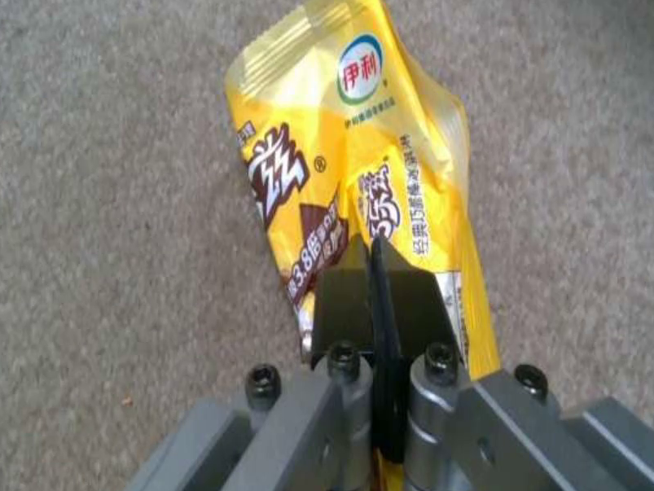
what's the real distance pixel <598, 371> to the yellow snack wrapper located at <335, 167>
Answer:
Somewhere around 4.6 inches.
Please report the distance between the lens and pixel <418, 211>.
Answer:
5.7 inches.
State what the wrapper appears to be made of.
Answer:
It appears to be made of thin, flexible plastic film.
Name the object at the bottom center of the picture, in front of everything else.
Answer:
a robotic gripper
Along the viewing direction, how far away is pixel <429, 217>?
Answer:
Maybe 5.7 inches.
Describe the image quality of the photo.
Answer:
The photo is somewhat soft and low in resolution, though the larger printed characters are still readable.
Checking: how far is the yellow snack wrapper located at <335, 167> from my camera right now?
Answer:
Depth: 6.0 inches.
